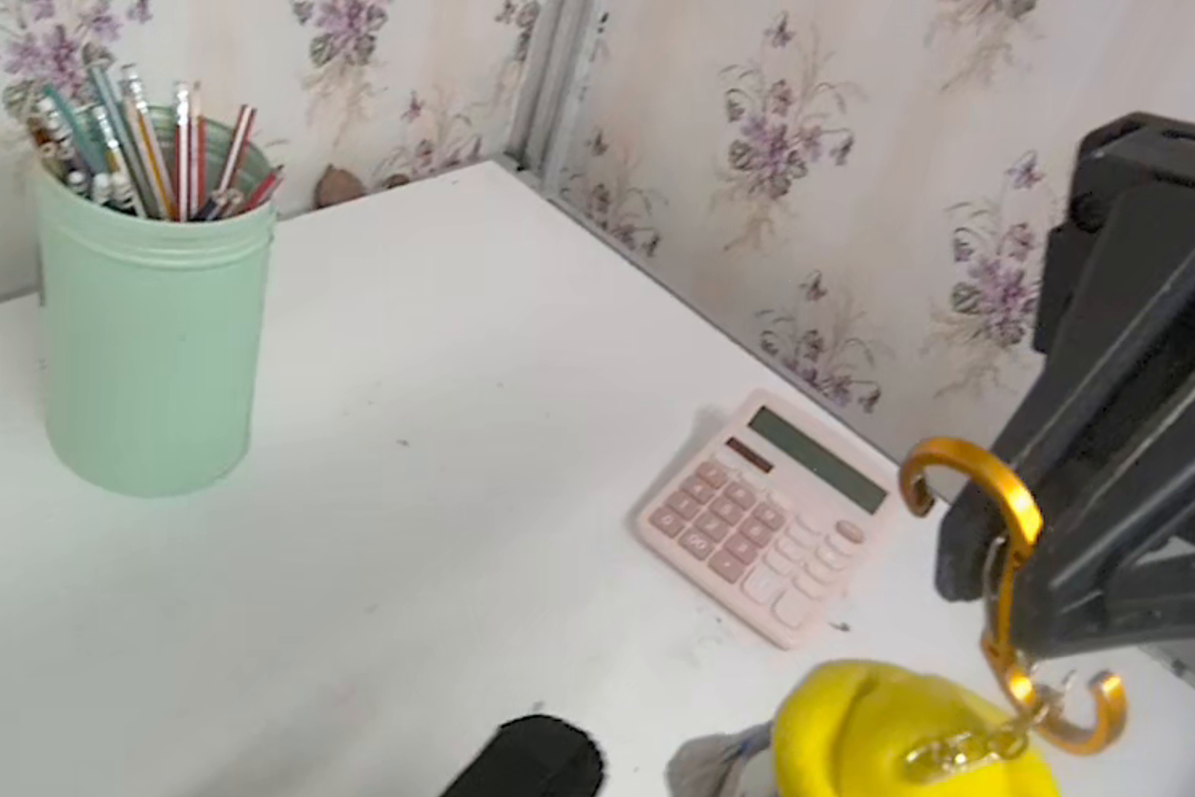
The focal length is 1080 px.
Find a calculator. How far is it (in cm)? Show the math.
Position in the image: (765, 512)
Edges: (694, 454), (847, 575)
Apparent size = √((847 - 694)² + (575 - 454)²) = 195 px
Physical size ≈ 11.5 cm
Distance = focal length · physical size / apparent size = 1080 · 11.5 / 195 = 63.7 cm
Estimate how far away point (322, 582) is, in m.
0.557
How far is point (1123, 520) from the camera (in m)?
0.152
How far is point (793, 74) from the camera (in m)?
0.828
